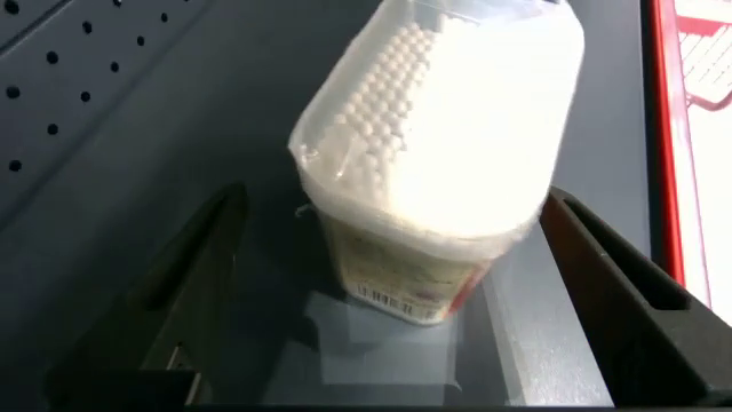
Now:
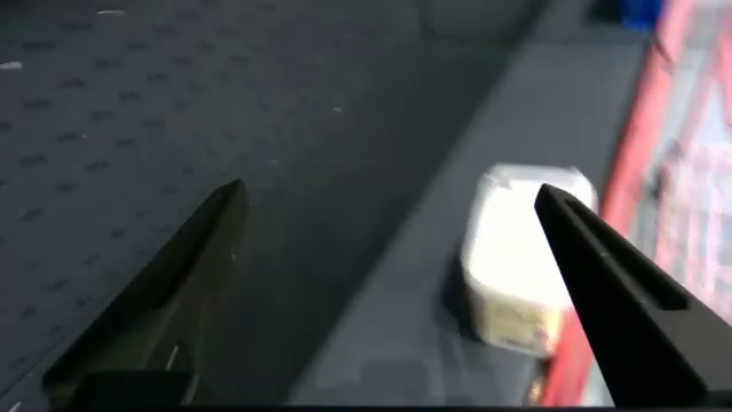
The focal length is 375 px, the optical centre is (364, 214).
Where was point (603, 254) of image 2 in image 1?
on the gripper
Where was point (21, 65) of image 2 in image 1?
out of view
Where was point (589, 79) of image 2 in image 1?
out of view
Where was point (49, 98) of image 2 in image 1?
out of view
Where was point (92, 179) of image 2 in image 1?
out of view
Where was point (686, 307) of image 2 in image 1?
on the gripper
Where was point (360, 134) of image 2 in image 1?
[219, 33]
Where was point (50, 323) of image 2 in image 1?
out of view
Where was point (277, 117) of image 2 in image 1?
out of view
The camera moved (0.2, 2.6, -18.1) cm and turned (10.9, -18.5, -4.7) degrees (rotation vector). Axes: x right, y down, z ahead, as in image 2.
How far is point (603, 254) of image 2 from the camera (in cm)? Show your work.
Match in image 1: it moves with the camera, so can't triangulate
Estimated depth ≈ 9.8 cm
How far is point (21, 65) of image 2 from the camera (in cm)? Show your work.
Match in image 1: out of view, so can't triangulate
Estimated depth ≈ 22.3 cm
